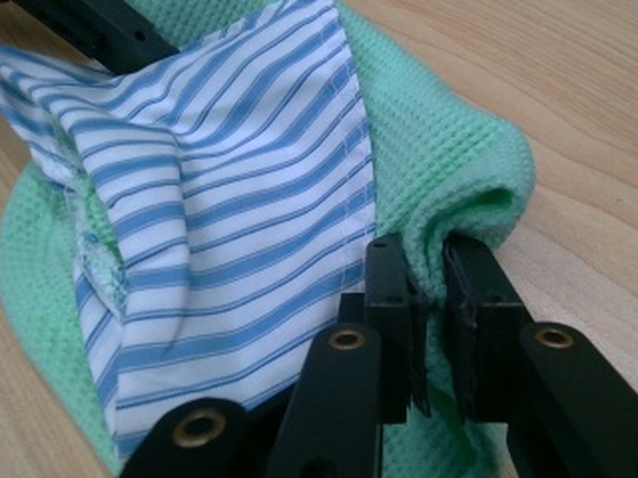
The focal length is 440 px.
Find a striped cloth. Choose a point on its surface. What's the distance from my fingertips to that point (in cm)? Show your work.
Where the fingertips would meet: pixel (420, 263), depth ≈ 11.2 cm
Striped cloth: pixel (214, 142), depth ≈ 12.9 cm
Ahead = object depth - fingertip depth = 12.9 - 11.2 = 1.7 cm
Right of the fingertips ≈ -6.0 cm
Down from the fingertips ≈ -3.5 cm
Distance = √(ahead² + right² + down²) = √(1.7² + (-6.0)² + (-3.5)²) = 7.2 cm
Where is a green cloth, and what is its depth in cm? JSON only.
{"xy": [449, 152], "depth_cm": 9.4}
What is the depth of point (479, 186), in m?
0.09
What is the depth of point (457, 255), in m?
0.09
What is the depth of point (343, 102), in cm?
11.6
